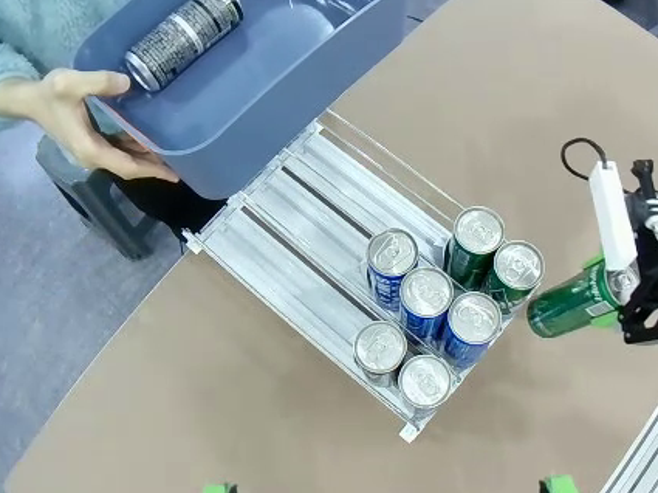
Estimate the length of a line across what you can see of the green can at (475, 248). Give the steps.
Physical size ≈ 4.3 cm
Edges: (453, 238), (492, 256)
Apparent size = √((492 − 453)² + (256 − 238)²) = 43 px
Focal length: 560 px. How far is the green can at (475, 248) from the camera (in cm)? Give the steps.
Depth = focal length × physical size ÷ apparent size = 560 × 4.3 ÷ 43 = 56.0 cm
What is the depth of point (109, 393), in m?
0.65
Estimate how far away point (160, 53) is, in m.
0.45
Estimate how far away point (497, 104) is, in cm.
74.9
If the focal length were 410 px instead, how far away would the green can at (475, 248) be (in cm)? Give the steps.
Depth = focal length × physical size ÷ apparent size = 410 × 4.3 ÷ 43 = 41.0 cm
